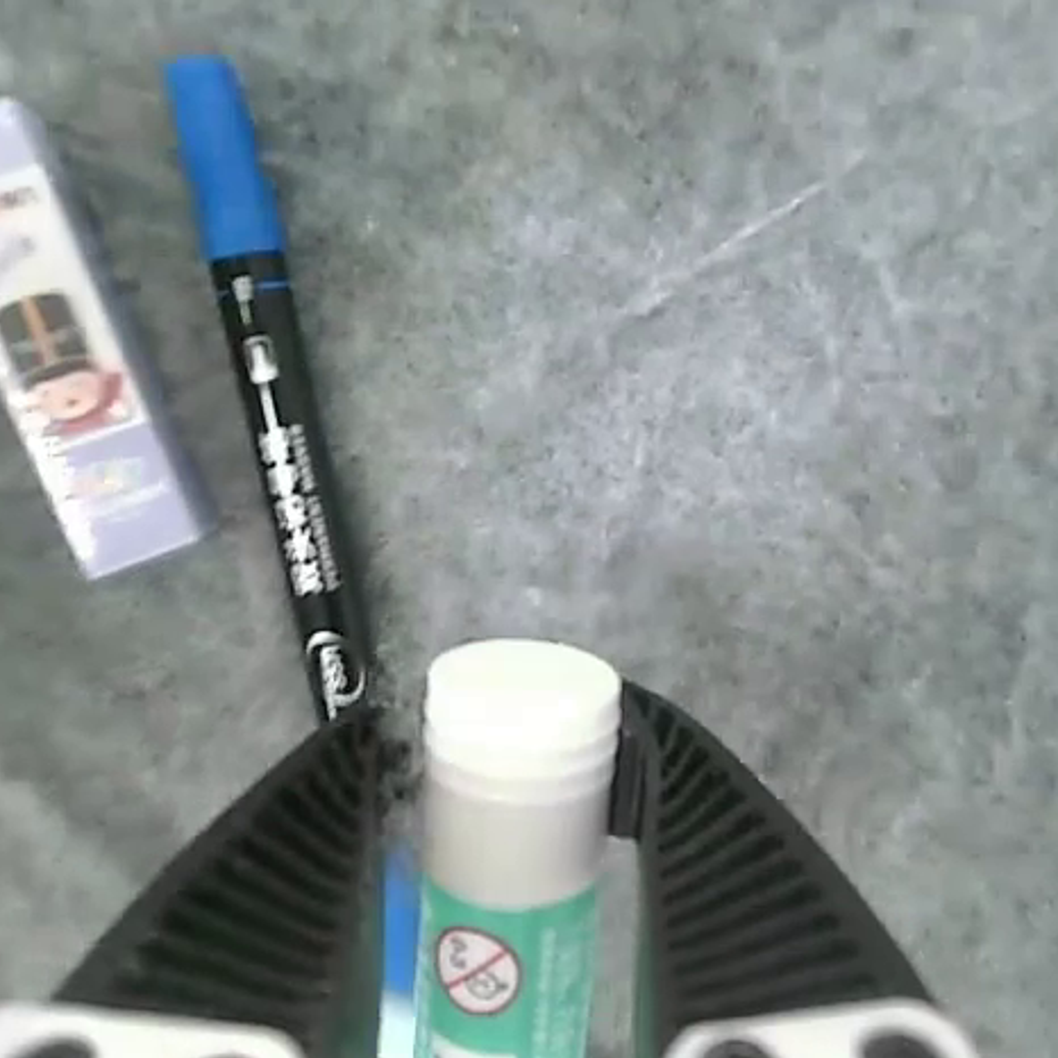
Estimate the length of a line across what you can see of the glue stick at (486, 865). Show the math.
Real span ~ 2.0 cm
Opposite edges: (423, 863), (597, 869)
Apparent span = sqrt((597 - 423)**2 + (869 - 863)**2) = 174 px
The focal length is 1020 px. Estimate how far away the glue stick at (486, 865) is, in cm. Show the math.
Distance from the camera = focal length * real span / apparent span = 1020 * 2.0 / 174 = 11.7 cm
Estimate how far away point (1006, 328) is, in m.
0.16
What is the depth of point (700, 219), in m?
0.16
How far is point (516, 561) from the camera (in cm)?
16.4
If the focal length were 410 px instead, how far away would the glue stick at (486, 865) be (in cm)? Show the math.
Distance from the camera = focal length * real span / apparent span = 410 * 2.0 / 174 = 4.7 cm
